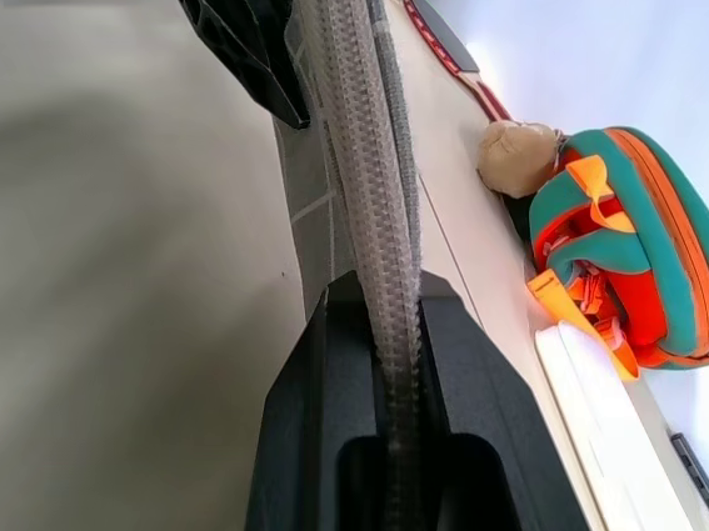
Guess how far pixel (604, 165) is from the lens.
39.1 cm.
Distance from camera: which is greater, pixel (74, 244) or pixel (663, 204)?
Pixel (663, 204).
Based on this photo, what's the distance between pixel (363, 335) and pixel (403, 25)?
63.0 cm.
